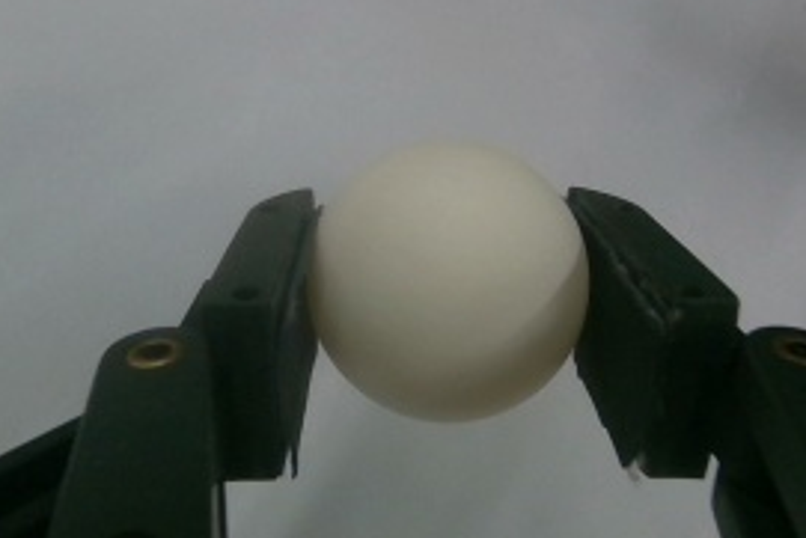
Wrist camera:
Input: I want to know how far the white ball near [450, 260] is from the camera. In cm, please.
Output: About 7.0 centimetres.
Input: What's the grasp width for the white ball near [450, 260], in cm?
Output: Somewhere near 3.3 centimetres.
